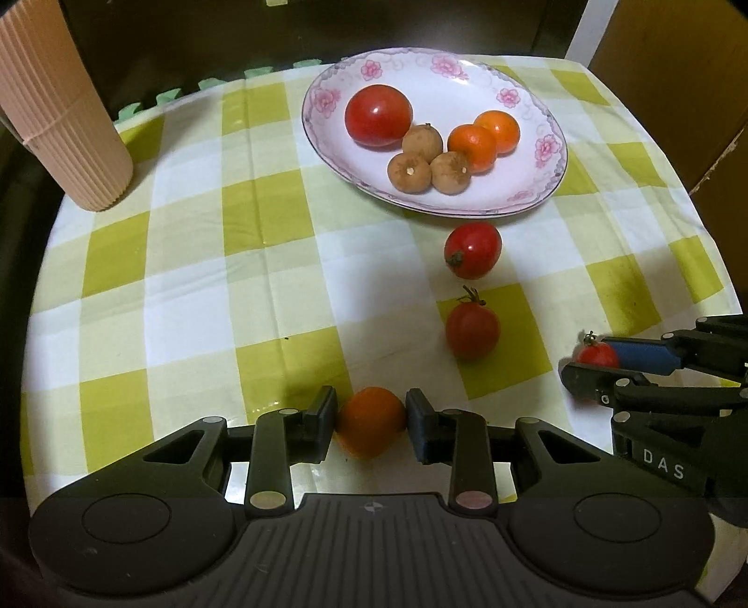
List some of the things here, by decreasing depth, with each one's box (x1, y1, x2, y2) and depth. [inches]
- white floral plate: [302, 48, 567, 217]; 9.4 in
- brown longan fruit: [402, 123, 444, 163]; 7.5 in
- brown longan fruit: [431, 152, 471, 195]; 7.4 in
- checkered tablecloth: [22, 57, 739, 507]; 7.3 in
- brown longan fruit: [387, 152, 432, 194]; 7.2 in

